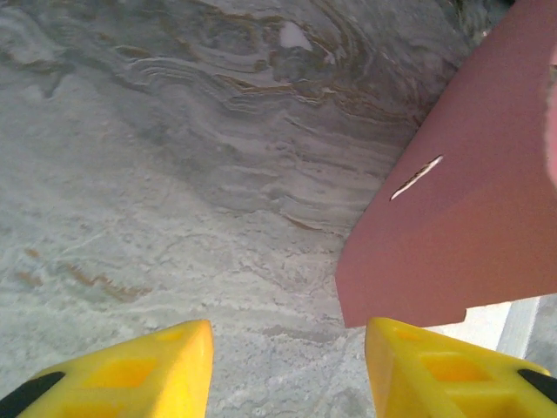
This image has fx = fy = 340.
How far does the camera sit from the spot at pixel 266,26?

approx. 19.5 cm

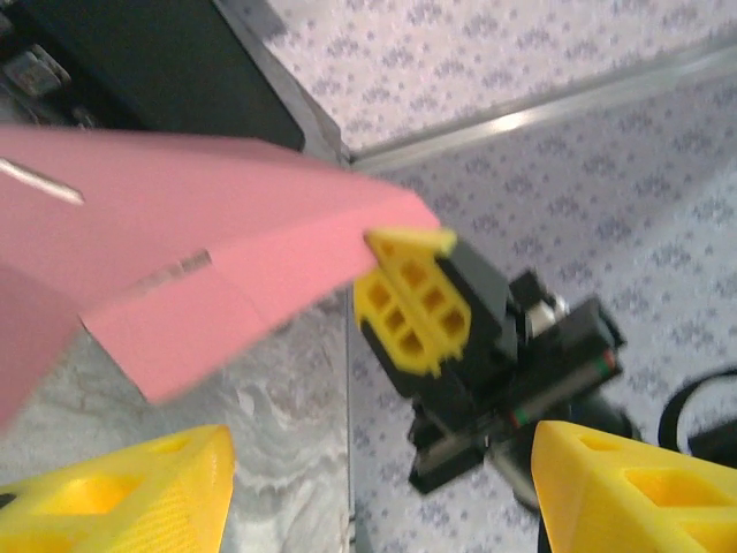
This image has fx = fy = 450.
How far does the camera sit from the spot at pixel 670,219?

approx. 66.4 cm

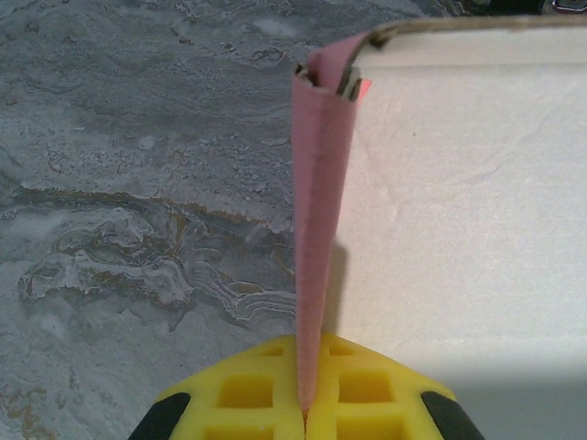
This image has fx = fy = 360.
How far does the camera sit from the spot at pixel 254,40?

approx. 24.0 cm

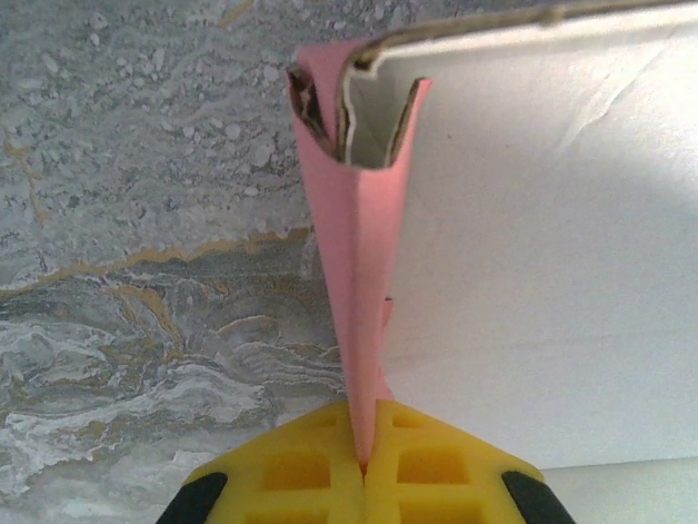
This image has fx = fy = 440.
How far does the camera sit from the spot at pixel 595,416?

approx. 12.1 cm

